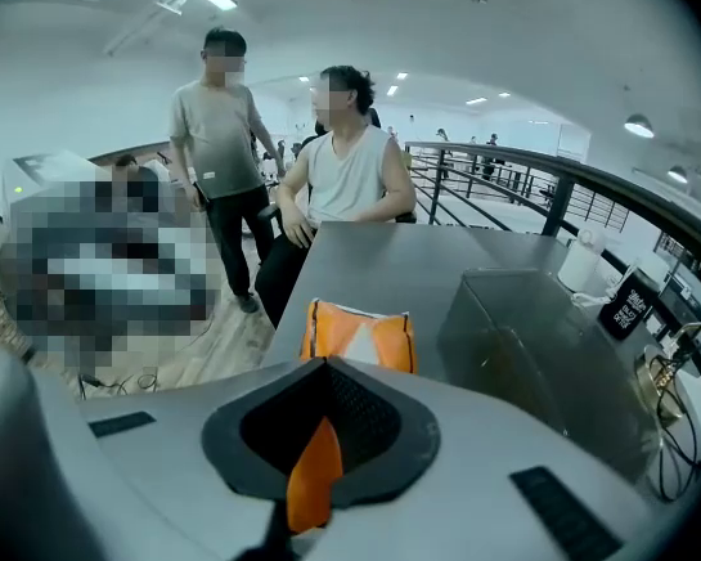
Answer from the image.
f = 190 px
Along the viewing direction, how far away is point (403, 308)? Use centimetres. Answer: I'd estimate 28.0 centimetres.
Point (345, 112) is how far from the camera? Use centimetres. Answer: Around 56.6 centimetres.
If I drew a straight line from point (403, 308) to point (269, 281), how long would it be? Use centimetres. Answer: 59.2 centimetres
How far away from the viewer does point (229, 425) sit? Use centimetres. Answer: Point (229, 425) sits about 4.9 centimetres away.
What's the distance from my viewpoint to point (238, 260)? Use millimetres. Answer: I'd estimate 1105 millimetres.
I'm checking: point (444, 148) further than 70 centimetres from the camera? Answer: Yep.
